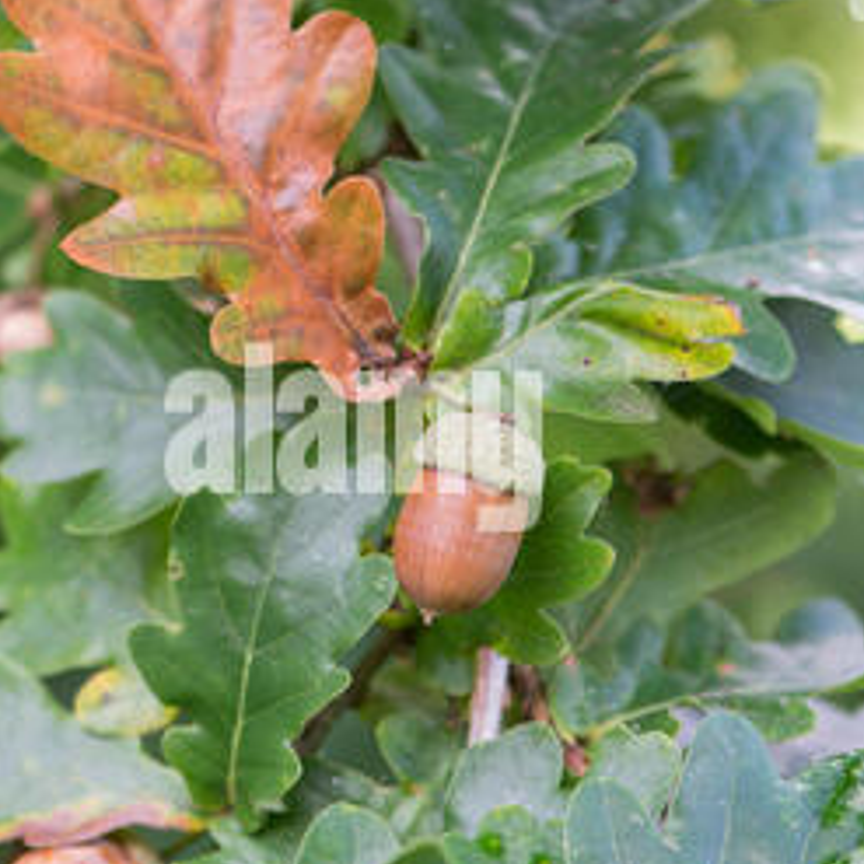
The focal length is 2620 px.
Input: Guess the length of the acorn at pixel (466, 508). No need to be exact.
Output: 1 inch
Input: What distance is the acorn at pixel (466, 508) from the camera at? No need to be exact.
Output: 14 inches
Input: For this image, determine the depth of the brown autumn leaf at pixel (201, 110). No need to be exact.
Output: 14 inches
